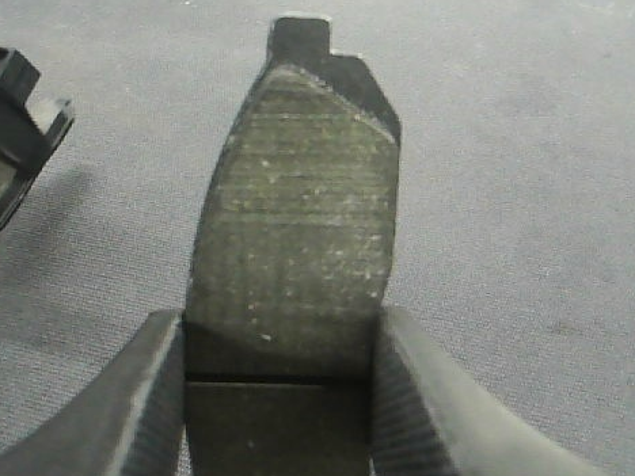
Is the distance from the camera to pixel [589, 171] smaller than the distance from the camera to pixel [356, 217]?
nope
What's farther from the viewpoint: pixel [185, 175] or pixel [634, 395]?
The more distant is pixel [185, 175].
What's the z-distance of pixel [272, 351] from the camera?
It's about 11.5 cm away.
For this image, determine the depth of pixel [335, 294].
The depth is 11.2 cm.
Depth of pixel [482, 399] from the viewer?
The camera is 8.9 cm from pixel [482, 399].
